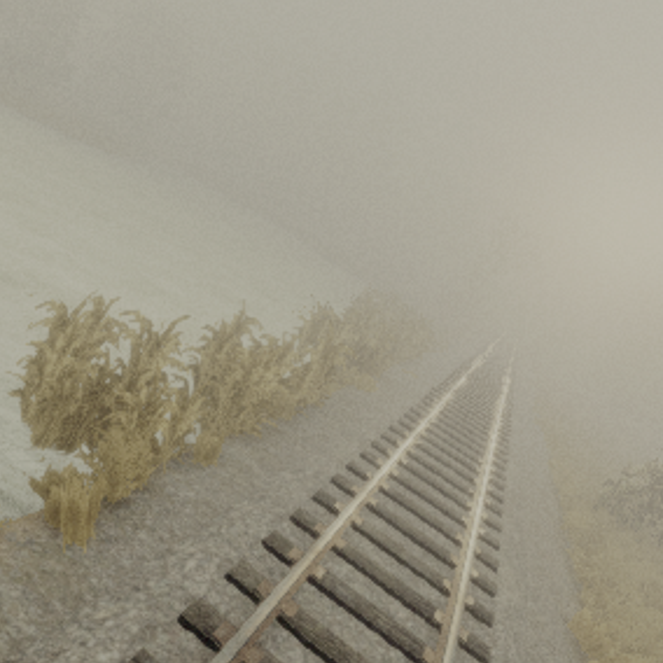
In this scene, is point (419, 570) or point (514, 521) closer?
point (419, 570)

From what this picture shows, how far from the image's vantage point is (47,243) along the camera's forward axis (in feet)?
58.8

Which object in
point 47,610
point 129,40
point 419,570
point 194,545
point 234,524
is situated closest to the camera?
point 47,610

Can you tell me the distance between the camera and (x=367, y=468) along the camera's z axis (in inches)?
487

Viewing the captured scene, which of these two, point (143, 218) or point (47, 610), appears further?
point (143, 218)

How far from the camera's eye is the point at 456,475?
15.2m

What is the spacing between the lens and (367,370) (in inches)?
832

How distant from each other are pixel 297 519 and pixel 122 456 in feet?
7.92

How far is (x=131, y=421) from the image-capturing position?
7.91 metres

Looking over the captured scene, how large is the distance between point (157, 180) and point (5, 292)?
34.6 metres

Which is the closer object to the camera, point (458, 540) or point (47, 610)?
point (47, 610)

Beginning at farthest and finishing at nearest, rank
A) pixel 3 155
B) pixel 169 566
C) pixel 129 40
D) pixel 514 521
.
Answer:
pixel 129 40 > pixel 3 155 > pixel 514 521 > pixel 169 566

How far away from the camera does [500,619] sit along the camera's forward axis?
32.1ft

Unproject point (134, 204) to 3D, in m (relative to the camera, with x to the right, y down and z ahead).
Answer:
(-8.87, -5.74, 32.09)

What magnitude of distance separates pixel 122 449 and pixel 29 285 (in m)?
8.17

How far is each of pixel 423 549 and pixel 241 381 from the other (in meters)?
3.34

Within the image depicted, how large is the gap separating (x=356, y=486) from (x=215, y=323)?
10057 mm

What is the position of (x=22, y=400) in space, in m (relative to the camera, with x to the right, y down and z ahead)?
(-3.76, 0.81, 8.77)

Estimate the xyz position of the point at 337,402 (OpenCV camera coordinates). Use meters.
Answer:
(0.04, 1.42, 16.12)
